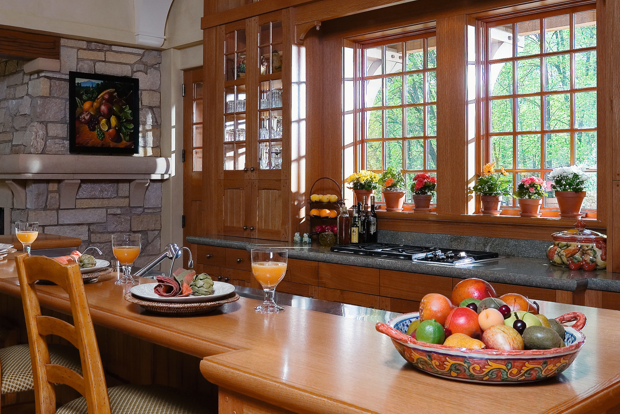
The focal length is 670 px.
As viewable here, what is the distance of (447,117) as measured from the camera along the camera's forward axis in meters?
4.01

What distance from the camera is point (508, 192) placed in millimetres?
3861

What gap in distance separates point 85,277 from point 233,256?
242cm

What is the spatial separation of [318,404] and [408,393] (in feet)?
0.47

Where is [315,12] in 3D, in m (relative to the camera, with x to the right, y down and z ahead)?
(0.04, -1.28, 4.35)

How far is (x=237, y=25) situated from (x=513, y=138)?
2.13 metres

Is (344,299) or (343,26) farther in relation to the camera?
(343,26)

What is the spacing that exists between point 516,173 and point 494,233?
0.39 meters

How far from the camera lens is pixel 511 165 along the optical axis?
3993mm

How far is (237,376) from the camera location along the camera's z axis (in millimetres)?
1206

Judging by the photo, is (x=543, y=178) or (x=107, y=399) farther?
(x=543, y=178)

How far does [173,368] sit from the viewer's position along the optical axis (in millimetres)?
2240

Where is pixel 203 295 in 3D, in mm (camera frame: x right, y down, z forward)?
(-285, 233, 1763)

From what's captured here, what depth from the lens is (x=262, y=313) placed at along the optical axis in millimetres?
1774

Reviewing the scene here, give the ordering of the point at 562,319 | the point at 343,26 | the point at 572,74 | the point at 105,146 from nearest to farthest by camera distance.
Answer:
the point at 562,319, the point at 572,74, the point at 343,26, the point at 105,146

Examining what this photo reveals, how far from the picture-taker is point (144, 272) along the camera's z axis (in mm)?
2154

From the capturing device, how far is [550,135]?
383 cm

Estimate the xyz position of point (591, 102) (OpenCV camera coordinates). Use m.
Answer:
(1.48, -0.56, 3.65)

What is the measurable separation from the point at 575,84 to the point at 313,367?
3.01m

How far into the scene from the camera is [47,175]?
496cm

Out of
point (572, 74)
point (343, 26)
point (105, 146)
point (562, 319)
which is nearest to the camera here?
point (562, 319)

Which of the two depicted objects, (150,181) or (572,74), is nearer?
(572,74)

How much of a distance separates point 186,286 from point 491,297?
2.65 feet
